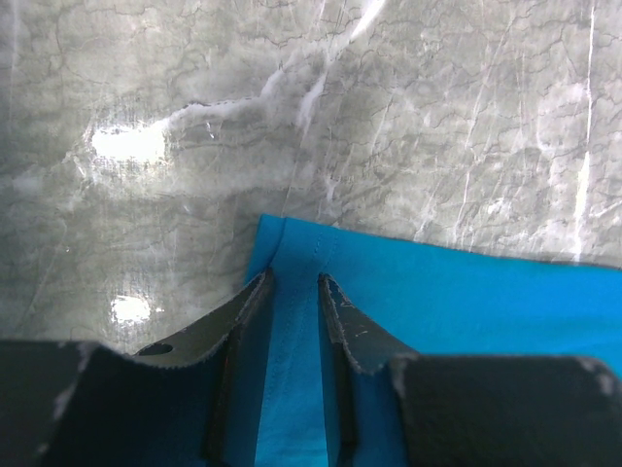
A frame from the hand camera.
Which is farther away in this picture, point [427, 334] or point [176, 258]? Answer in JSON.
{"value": "point [427, 334]"}
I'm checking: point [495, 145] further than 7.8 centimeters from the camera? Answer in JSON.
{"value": true}
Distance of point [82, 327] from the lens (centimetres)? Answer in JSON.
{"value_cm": 14.1}
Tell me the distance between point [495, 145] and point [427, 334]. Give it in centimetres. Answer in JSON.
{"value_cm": 9.1}
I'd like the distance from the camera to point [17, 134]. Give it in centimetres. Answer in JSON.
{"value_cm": 12.2}
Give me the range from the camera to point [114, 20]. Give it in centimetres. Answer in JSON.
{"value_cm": 12.1}
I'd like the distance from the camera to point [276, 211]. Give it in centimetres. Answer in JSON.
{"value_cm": 14.9}
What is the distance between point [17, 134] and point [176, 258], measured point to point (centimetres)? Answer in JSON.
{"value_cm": 6.4}
